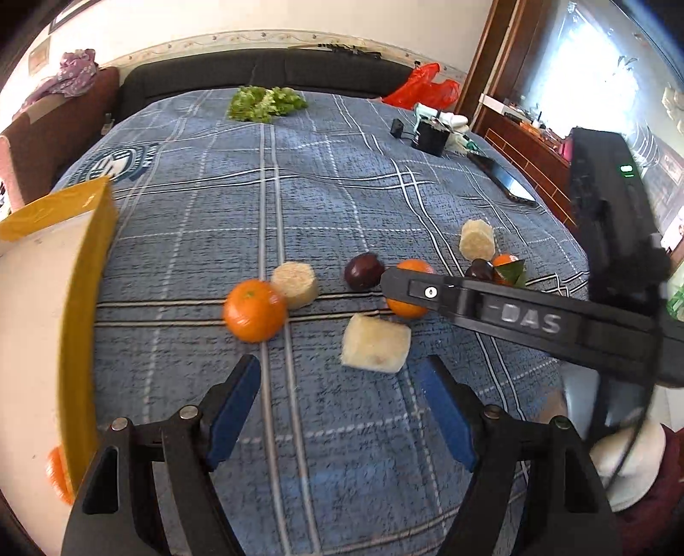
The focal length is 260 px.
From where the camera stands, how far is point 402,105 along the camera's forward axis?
38.63 inches

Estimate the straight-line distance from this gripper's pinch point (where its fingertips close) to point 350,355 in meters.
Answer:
0.006

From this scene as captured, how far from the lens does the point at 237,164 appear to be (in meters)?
0.243

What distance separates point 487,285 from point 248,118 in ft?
1.400

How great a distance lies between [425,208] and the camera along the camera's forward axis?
0.267 metres

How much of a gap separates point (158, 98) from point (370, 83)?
1.166m

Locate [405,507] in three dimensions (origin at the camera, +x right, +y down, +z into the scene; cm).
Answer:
(3.4, 11.5, 9.9)

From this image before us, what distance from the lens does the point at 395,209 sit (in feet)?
0.819

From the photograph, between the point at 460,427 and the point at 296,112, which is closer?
the point at 460,427

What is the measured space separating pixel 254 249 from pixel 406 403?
149 millimetres

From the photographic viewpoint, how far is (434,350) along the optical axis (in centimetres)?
16.5

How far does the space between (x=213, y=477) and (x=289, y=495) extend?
0.127ft

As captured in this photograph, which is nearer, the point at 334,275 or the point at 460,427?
the point at 460,427

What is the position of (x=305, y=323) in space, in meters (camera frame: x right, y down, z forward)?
(-0.022, 0.022, 0.160)

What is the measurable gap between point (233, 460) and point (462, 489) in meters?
0.128

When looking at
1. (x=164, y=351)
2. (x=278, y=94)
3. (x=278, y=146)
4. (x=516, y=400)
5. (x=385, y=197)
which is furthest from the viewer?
(x=278, y=94)

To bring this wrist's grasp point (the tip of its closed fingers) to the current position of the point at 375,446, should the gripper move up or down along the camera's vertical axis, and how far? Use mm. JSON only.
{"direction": "down", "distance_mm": 50}

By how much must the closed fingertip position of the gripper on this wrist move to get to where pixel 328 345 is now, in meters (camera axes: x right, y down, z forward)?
(-0.007, 0.000, 0.023)

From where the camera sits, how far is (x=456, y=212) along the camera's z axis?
261 mm

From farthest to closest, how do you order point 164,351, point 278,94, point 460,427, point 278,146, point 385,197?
point 278,94 > point 278,146 > point 385,197 > point 164,351 > point 460,427

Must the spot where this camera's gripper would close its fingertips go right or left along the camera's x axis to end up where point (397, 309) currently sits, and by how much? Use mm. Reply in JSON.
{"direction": "right", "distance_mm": 35}

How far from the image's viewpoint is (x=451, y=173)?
1.119 ft

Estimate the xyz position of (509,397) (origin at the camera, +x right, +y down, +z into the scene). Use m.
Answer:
(0.122, 0.079, 0.149)

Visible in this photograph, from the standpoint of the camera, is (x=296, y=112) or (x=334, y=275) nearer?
(x=334, y=275)

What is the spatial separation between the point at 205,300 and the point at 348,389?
105mm

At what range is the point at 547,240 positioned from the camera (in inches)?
11.20

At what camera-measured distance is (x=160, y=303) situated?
0.144 m
